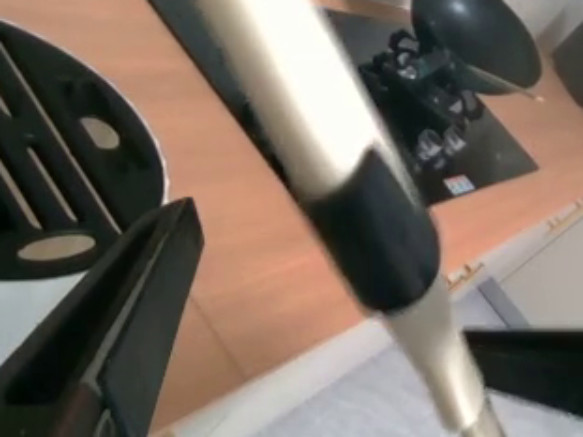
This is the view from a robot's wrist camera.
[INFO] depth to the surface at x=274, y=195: 65.5 centimeters
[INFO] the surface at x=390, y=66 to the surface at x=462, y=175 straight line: 20.2 centimeters
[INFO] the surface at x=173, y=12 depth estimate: 77.3 centimeters
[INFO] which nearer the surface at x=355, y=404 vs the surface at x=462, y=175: The surface at x=462, y=175
